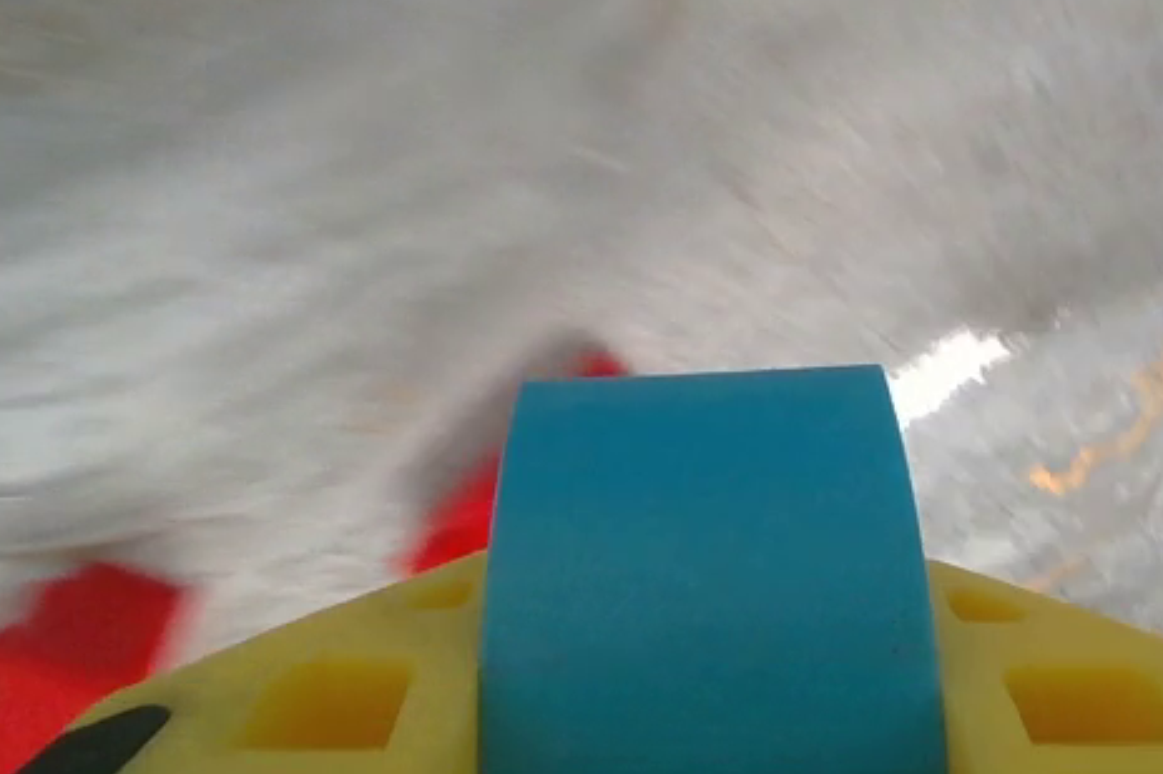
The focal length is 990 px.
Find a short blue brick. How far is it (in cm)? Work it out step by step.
Location: (714, 657)
Edge pixels: (486, 605), (930, 605)
Size in pixels = 930 − 486 = 444 px
True size ≈ 3.2 cm
Distance = focal length × true size ÷ size in pixels = 990 × 3.2 ÷ 444 = 7.1 cm
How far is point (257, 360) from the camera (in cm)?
17.3
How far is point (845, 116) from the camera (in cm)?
17.6
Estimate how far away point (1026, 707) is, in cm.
6.8
